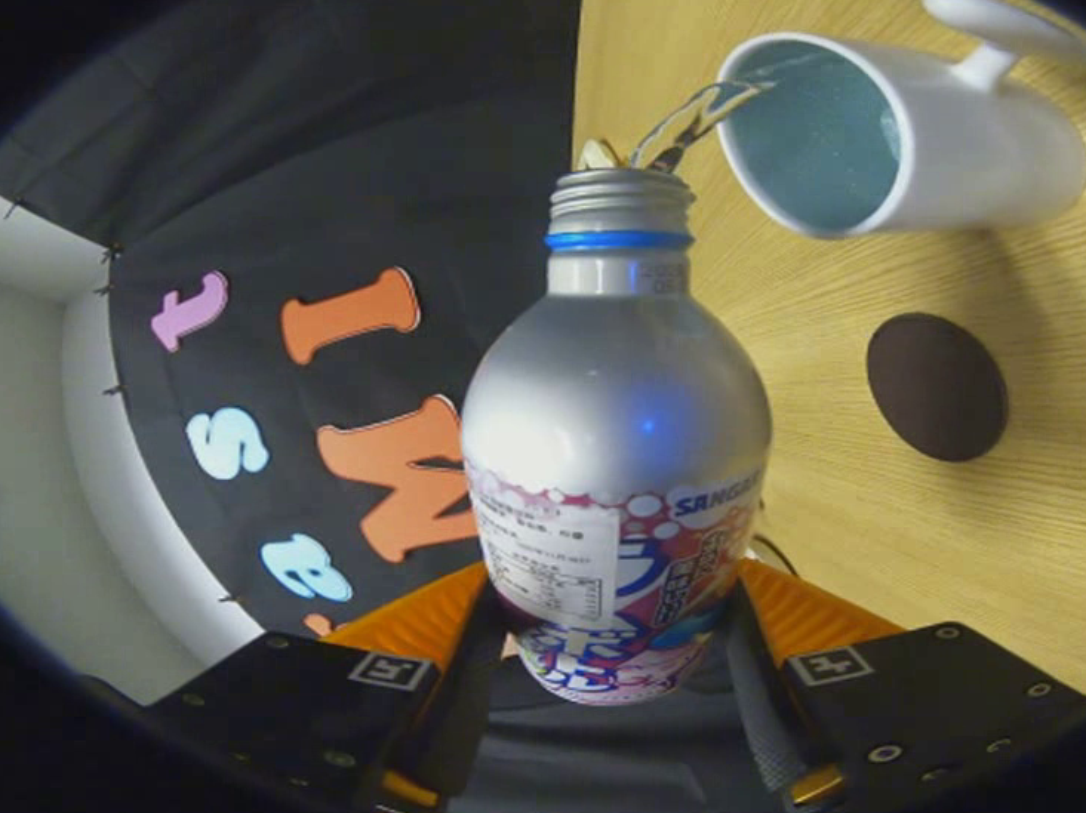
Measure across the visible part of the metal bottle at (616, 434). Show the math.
Actual size ≈ 5.9 cm
Opposite edges: (466, 464), (767, 406)
Size in pixels = √((767 − 466)² + (464 − 406)²) = 307 px
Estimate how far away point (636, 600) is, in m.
0.091
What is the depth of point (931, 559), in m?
0.197
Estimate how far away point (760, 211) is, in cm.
23.9
